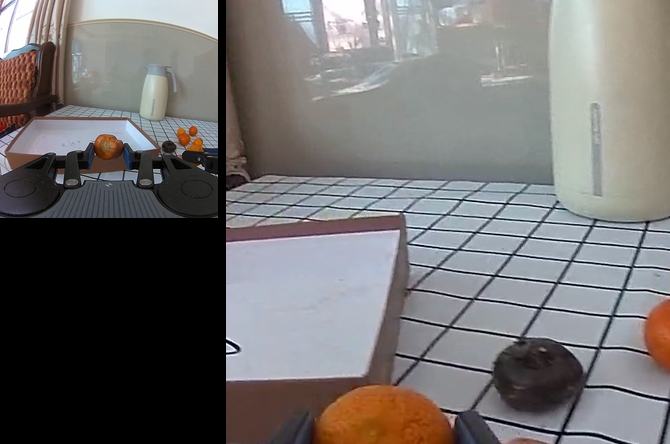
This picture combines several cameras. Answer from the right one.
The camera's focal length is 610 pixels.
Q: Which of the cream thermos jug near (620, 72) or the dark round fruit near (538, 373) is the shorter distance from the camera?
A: The dark round fruit
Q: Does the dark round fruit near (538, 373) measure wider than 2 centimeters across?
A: Yes
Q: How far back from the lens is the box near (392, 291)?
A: About 33.3 centimeters
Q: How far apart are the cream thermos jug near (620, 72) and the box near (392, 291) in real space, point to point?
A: About 27.7 centimeters
